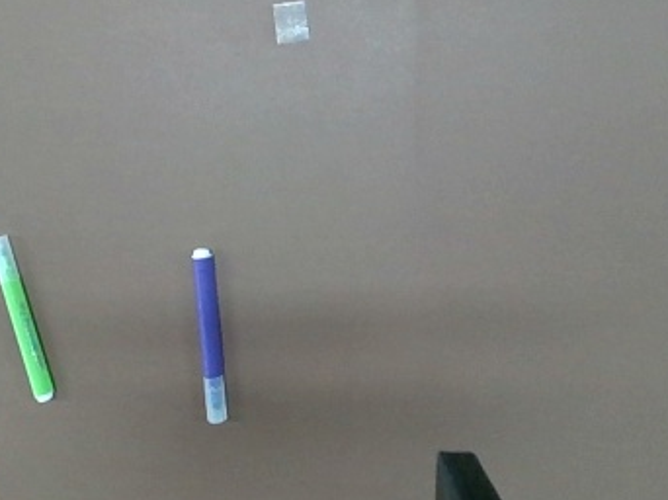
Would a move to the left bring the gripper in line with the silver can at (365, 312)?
I can't answer that: there isn't a silver can in the photo.

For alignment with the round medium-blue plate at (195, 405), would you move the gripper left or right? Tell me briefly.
I'd need a view that shows the round medium-blue plate, and this one doesn't.

